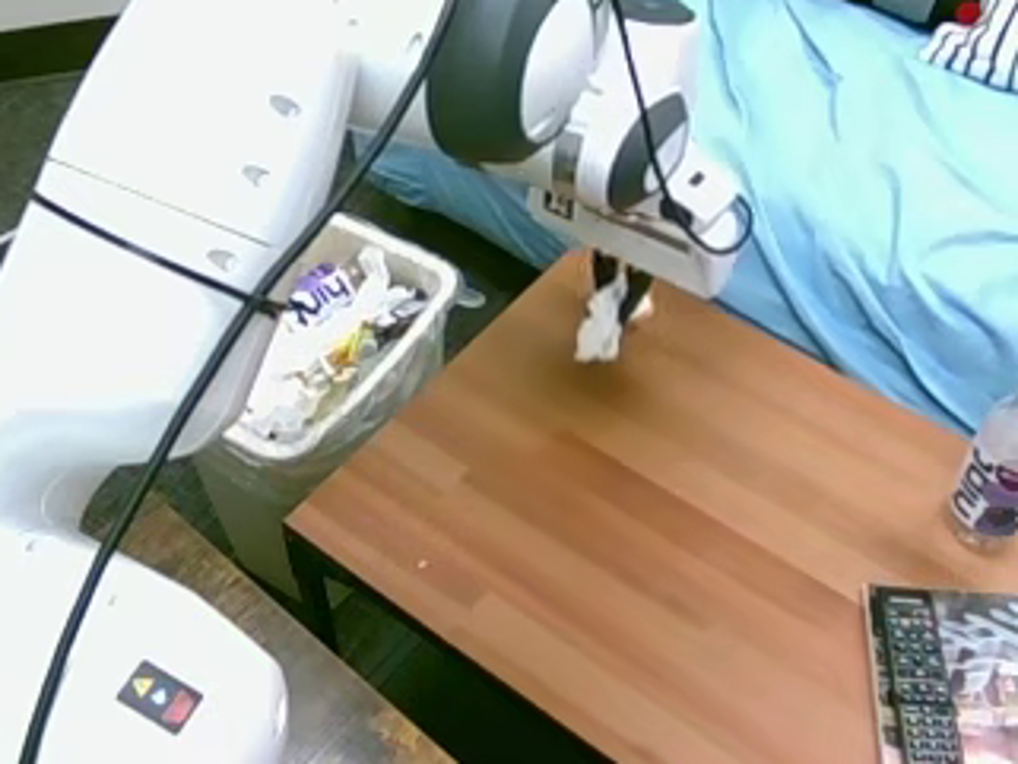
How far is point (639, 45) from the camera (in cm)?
93.0
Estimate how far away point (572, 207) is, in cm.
111.9
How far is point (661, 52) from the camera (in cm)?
93.3
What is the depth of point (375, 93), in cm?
54.6
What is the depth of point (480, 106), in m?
0.525
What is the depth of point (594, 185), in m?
0.920
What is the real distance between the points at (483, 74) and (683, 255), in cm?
57.7
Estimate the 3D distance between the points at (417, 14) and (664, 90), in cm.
44.8
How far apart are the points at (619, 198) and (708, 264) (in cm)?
15.9
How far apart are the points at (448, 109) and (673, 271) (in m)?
0.585
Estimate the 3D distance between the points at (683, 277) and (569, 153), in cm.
21.7
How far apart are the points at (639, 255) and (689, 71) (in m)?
0.192
